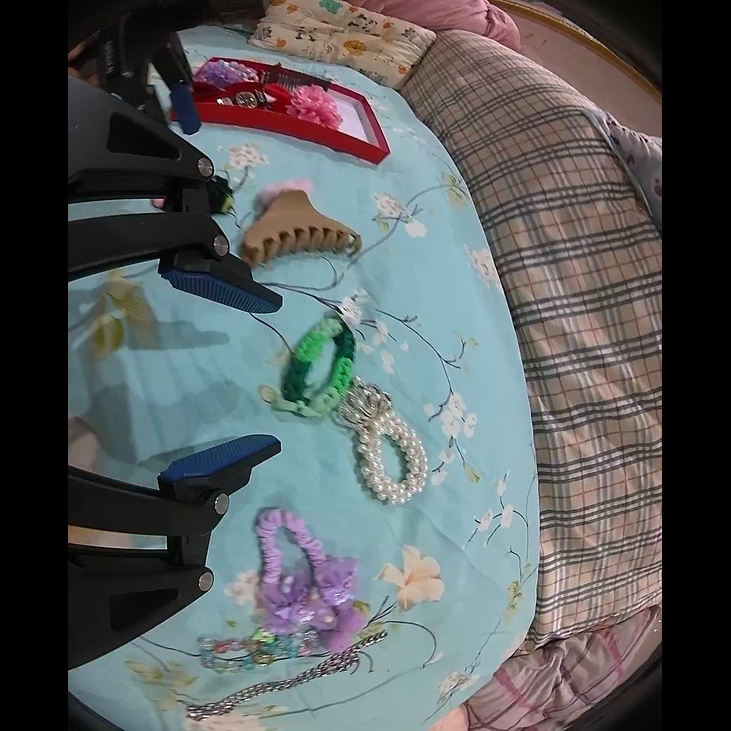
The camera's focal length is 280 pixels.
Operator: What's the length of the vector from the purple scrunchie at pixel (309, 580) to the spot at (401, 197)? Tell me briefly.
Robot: I get 39 cm.
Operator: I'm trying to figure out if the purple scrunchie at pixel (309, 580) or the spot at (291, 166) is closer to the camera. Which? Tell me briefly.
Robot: Pretty sure it's the purple scrunchie at pixel (309, 580).
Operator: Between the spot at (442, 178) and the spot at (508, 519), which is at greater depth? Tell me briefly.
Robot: It would be the spot at (442, 178).
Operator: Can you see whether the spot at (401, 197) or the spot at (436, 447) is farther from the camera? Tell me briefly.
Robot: the spot at (401, 197)
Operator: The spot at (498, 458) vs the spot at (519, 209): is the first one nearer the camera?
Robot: Yes.
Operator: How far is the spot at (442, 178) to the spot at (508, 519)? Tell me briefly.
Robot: That's roughly 46 cm.
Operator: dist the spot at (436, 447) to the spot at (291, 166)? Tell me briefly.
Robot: I'd say 31 cm.
